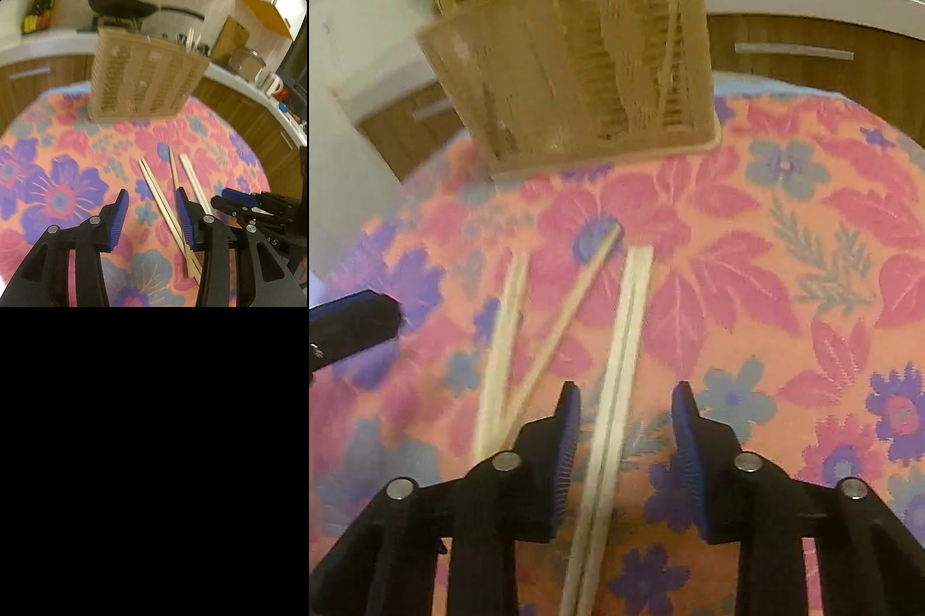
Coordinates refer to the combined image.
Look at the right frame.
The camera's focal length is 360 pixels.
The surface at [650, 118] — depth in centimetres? 21.4 cm
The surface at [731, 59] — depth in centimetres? 33.1 cm
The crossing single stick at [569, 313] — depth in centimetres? 18.3 cm
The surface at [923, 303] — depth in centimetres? 13.8 cm
